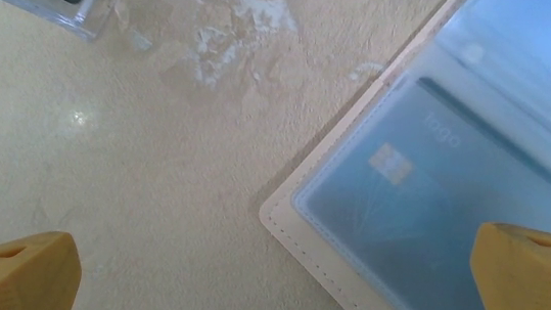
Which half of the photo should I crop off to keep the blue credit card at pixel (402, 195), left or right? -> left
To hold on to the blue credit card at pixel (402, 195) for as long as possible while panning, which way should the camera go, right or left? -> right
